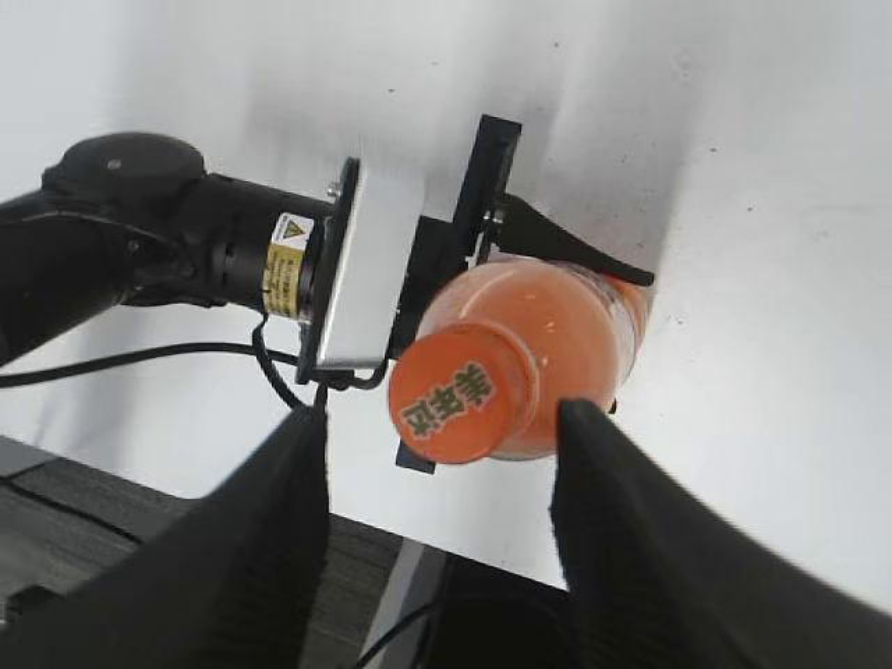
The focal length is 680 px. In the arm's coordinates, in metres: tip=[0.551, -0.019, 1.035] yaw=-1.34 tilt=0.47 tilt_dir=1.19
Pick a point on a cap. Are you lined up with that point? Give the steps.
Cap: pixel (452, 393)
Going straight down, the gripper lands at: (482, 415)
Gap right in the image ~ -0.006 m
Gap up in the image ~ 0.005 m
Image right, in the arm's axes = (cos(yaw), sin(yaw)) = (cos(-1.34), sin(-1.34)) = (0.229, -0.973)
Image up, in the arm's axes = (-sin(yaw), cos(yaw)) = (0.973, 0.229)
Move = gap right * image right + gap up * image up = -0.006 * (0.229, -0.973) + 0.005 * (0.973, 0.229) = (0.003, 0.007) m
Target = tip + move = (0.551, -0.019) + (0.003, 0.007) = (0.554, -0.012) m
Distance to move = sqrt(0.003**2 + 0.007**2) = 0.008 m
Lined up (within 0.02 m)? 0.008 < 0.02, so yes
